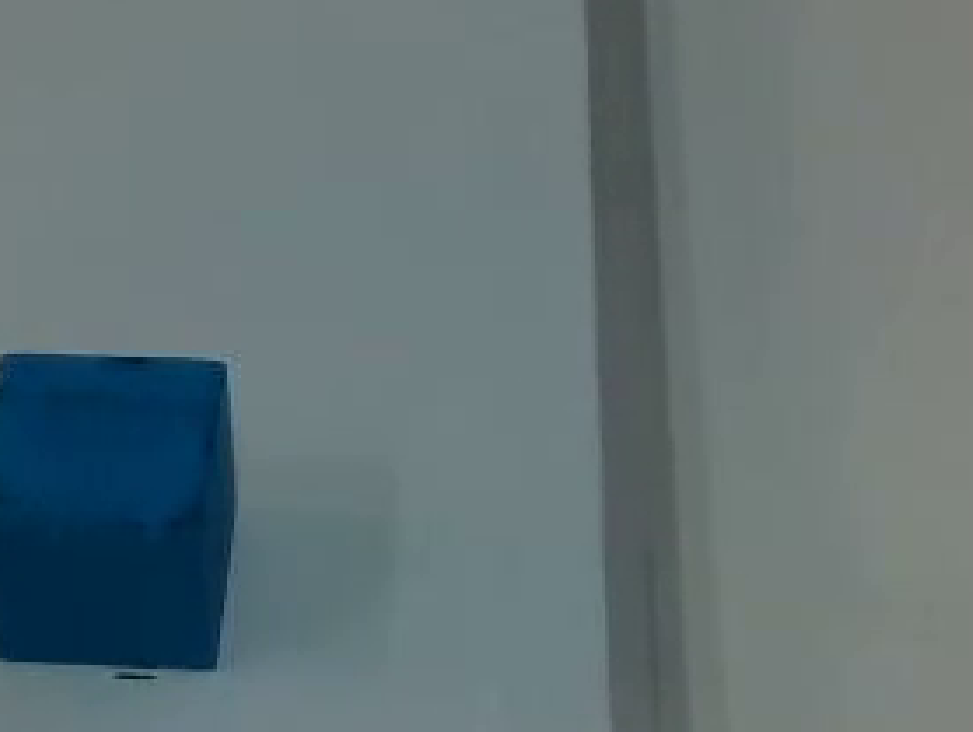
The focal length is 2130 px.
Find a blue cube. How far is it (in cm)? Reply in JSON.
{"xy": [99, 527], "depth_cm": 43.8}
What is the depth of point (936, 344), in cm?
54.0
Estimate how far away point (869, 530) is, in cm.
50.2
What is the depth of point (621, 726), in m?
0.464
